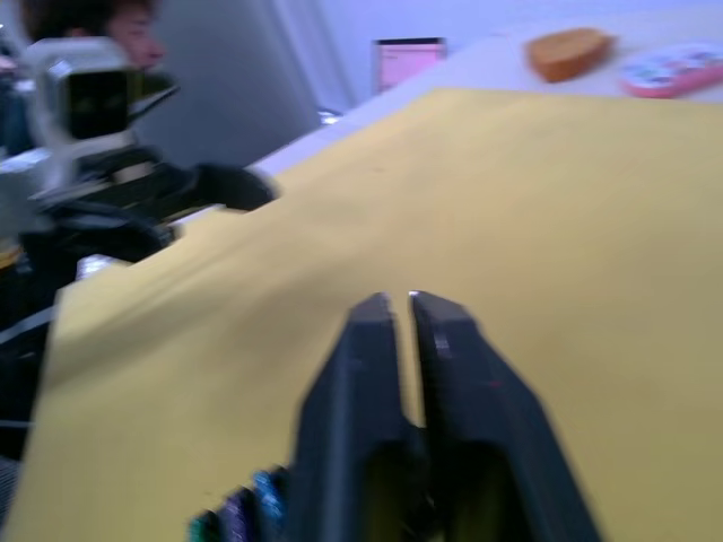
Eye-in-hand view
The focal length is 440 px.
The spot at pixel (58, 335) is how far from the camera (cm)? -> 42.1cm
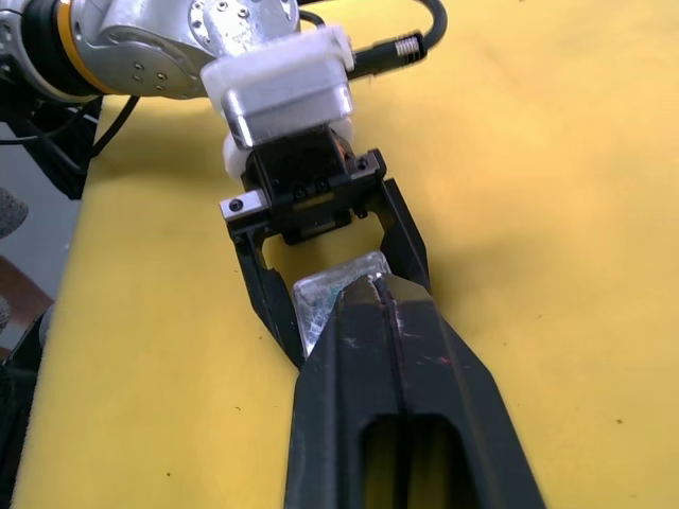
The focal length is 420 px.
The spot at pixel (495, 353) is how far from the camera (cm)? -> 17.8cm
